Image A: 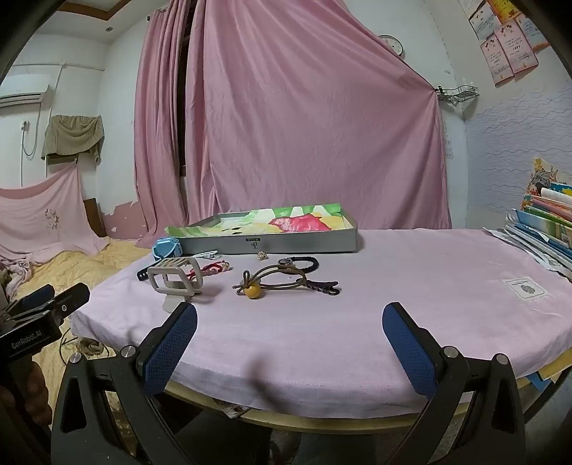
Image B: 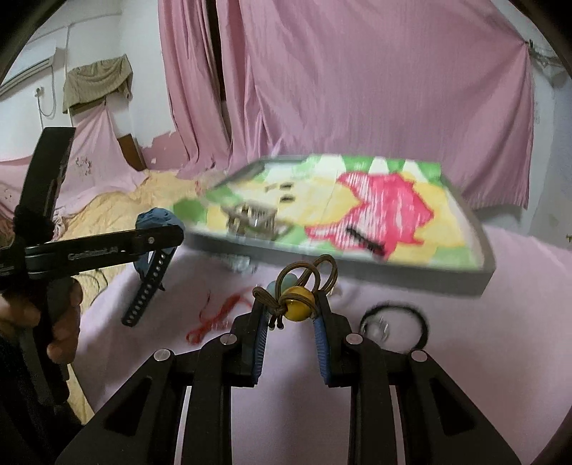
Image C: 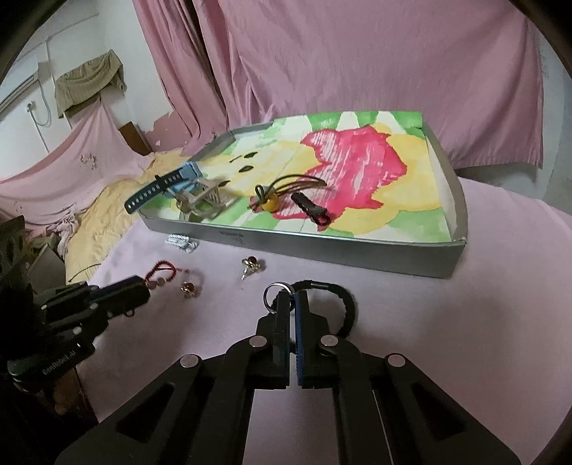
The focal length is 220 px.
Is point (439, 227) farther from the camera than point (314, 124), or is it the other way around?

point (314, 124)

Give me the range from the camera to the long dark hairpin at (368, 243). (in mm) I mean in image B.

214 millimeters

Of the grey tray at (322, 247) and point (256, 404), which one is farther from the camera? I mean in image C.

the grey tray at (322, 247)

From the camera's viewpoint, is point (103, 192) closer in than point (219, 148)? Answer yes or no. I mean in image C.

no

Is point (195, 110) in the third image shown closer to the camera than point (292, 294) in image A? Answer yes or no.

no

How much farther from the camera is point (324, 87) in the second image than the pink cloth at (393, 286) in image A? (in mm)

548 millimeters

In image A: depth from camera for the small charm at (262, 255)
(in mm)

332 millimeters

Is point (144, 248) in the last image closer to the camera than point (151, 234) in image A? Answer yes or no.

yes

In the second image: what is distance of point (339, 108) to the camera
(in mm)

804 millimeters

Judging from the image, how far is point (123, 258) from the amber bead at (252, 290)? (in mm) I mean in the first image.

1651 millimeters

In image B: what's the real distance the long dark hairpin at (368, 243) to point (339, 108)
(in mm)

836 millimeters

